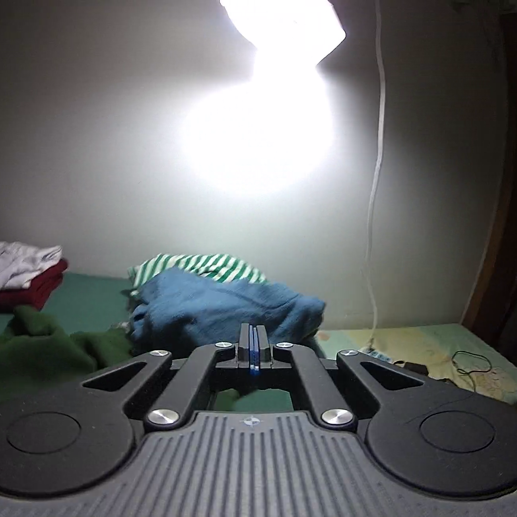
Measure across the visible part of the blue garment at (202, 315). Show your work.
Real span ≈ 29.5 cm
Edges: (136, 307), (316, 330)
Apparent span = √((316 - 136)² + (330 - 307)²) = 181 px
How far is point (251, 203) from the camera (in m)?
0.700
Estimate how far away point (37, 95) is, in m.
0.505
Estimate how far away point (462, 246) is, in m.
0.885
